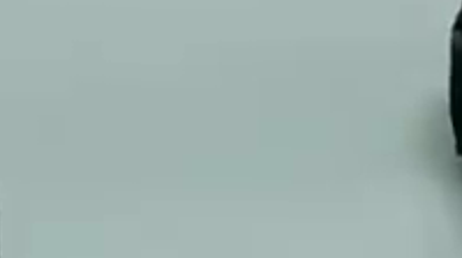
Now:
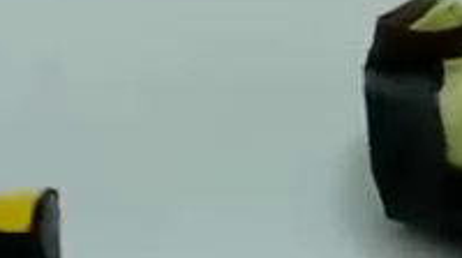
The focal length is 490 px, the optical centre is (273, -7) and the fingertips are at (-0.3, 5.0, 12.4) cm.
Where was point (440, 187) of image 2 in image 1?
out of view
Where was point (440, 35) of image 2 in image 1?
out of view
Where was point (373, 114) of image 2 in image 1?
[456, 65]
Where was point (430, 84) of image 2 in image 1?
out of view
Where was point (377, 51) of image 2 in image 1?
out of view
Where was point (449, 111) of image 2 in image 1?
out of view
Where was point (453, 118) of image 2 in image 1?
out of view
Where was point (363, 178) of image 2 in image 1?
[442, 120]
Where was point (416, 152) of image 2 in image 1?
out of view
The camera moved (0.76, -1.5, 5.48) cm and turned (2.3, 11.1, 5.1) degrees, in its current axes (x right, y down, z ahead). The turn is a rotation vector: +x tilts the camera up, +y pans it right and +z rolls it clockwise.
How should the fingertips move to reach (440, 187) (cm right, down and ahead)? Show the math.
Match in image 1: out of view, so can't triangulate
Estimated depth ~ 21.9 cm
Right of the camera ~ 8.2 cm
Down from the camera ~ 9.6 cm
Offset = (right, down, depth) - fingertips = (8.2, 9.6, 21.9) - (-0.3, 5.0, 12.4) = (8.5, 4.6, 9.5) cm
Between the fingers? no
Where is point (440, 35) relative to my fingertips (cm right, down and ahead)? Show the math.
Match in image 1: out of view, so can't triangulate
Estimated depth ~ 27.4 cm
Right of the camera ~ 9.7 cm
Down from the camera ~ 2.5 cm
Offset = (right, down, depth) - fingertips = (9.7, 2.5, 27.4) - (-0.3, 5.0, 12.4) = (10.0, -2.5, 15.0) cm
Between the fingers? no
